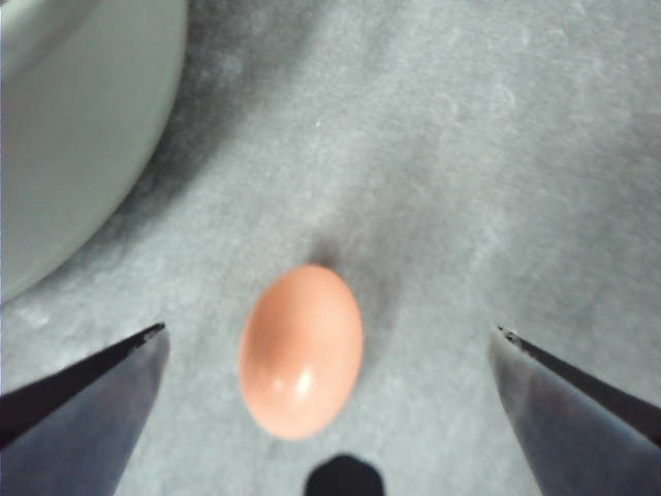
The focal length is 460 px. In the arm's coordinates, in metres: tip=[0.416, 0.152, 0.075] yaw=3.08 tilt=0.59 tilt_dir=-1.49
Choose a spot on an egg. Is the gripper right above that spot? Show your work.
Egg: pixel (302, 350)
Going straight down, the gripper lands at: (343, 338)
Gap right in the image ≈ -0.013 m
Gap up in the image ≈ -0.004 m
Image right, in the arm's axes = (cos(yaw), sin(yaw)) = (cos(3.08), sin(3.08)) = (-0.998, 0.062)
Image up, in the arm's axes = (-sin(yaw), cos(yaw)) = (-0.062, -0.998)
Move = gap right × image right + gap up × image up = -0.013 × (-0.998, 0.062) + (-0.004) × (-0.062, -0.998) = (0.013, 0.003) m
Goal = tip + move = (0.416, 0.152) + (0.013, 0.003) = (0.429, 0.155) m
Length of the move = √(0.013² + 0.003²) = 0.013 m
Lined up (within 0.02 m)? 0.013 < 0.02, so yes
